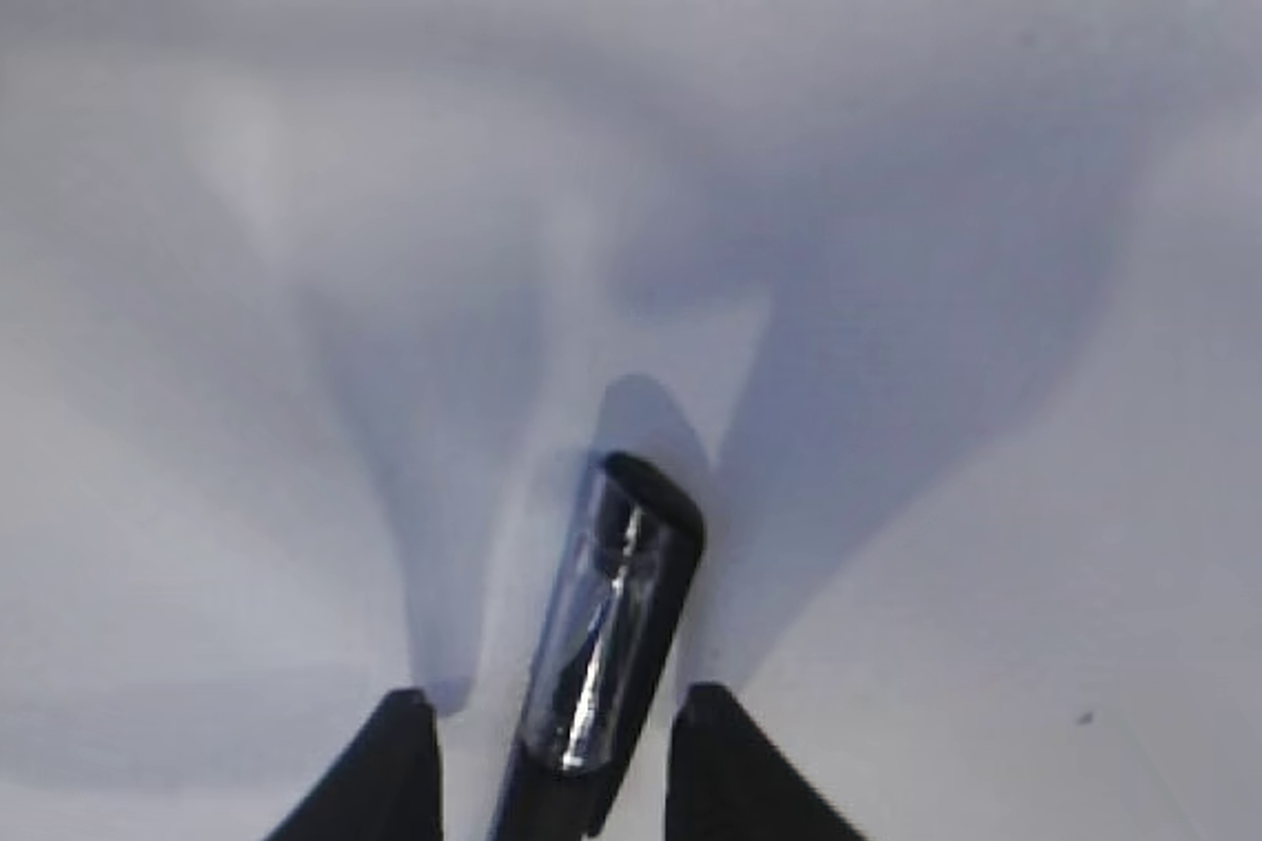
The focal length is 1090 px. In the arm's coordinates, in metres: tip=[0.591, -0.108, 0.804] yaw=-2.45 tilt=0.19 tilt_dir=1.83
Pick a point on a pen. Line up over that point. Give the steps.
Pen: pixel (637, 531)
Going straight down, the gripper lands at: (545, 719)
Gap right in the image: about 0.008 m
Gap up in the image: about 0.024 m
Image right, in the arm's axes = (cos(yaw), sin(yaw)) = (cos(-2.45), sin(-2.45)) = (-0.770, -0.638)
Image up, in the arm's axes = (-sin(yaw), cos(yaw)) = (0.638, -0.770)
Move = gap right * image right + gap up * image up = 0.008 * (-0.770, -0.638) + 0.024 * (0.638, -0.770) = (0.009, -0.024) m
Goal = tip + move = (0.591, -0.108) + (0.009, -0.024) = (0.600, -0.132) m
Length of the move = sqrt(0.009^2 + (-0.024)^2) = 0.026 m
Lined up before the move (within 0.02 m)? 0.026 >= 0.02, so no
